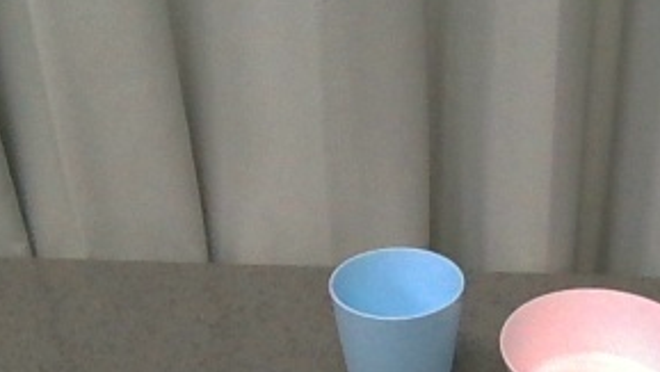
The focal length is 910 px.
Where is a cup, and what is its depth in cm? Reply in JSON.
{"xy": [393, 295], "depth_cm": 55.9}
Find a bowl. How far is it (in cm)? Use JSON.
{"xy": [608, 364], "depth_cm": 57.6}
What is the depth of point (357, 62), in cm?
60.8
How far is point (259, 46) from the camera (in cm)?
61.7
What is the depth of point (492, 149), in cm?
65.6
